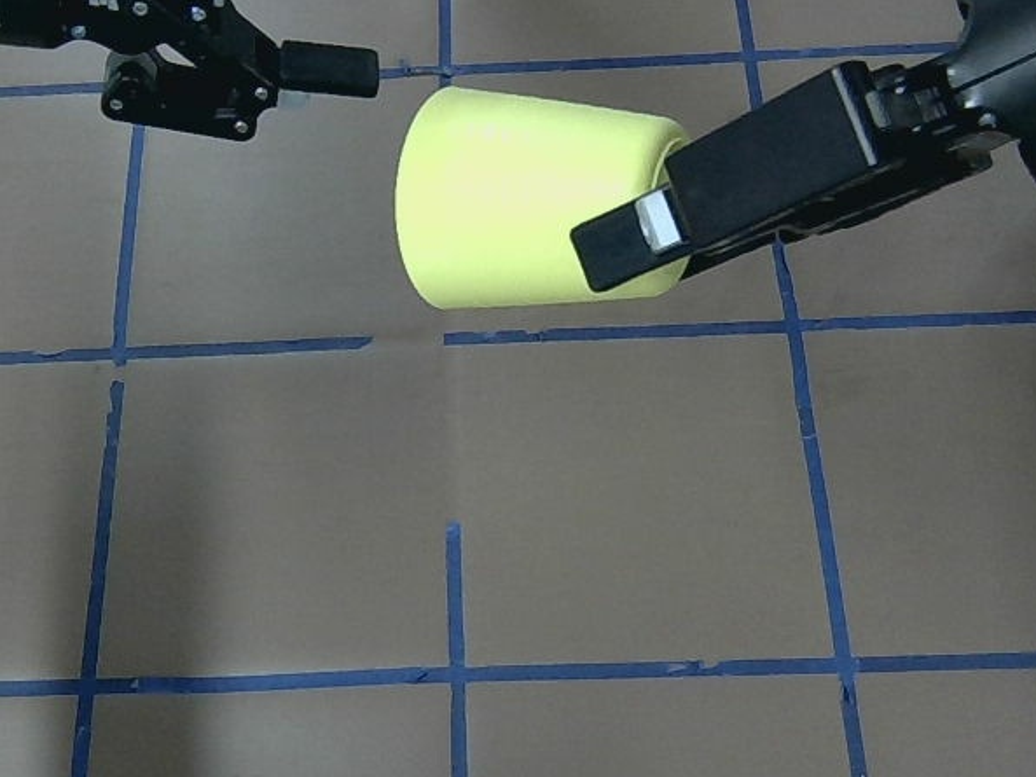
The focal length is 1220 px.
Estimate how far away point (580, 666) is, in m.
0.78
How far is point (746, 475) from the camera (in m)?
0.83
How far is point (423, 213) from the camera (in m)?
0.41
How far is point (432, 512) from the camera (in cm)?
83.1
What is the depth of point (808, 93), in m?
0.30
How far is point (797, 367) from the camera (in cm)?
86.4
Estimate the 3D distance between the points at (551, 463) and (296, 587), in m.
0.19
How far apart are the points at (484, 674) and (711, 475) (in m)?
0.21
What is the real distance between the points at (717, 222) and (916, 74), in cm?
6.2
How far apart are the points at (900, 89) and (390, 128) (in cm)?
67.2
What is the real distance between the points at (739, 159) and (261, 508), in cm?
57.7
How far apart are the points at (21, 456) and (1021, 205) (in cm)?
75.1
